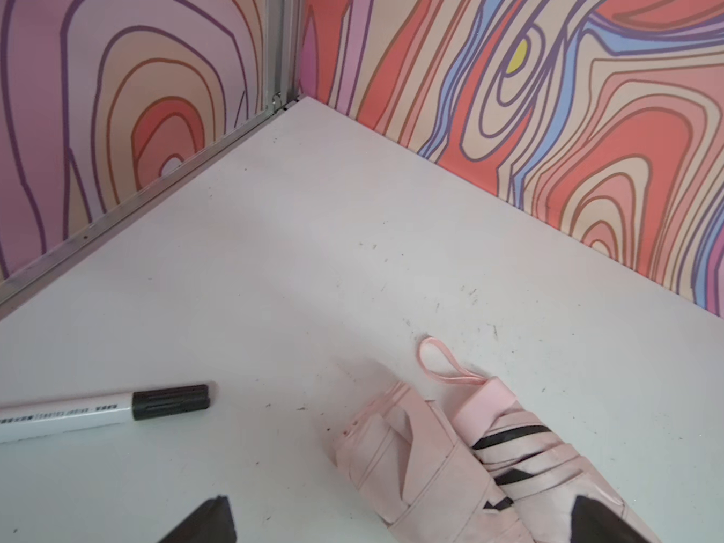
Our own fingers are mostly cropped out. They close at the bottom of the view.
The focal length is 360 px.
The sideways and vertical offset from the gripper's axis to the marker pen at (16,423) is 19.7 cm left and 4.1 cm down.
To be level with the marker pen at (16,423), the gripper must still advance 7.9 cm.
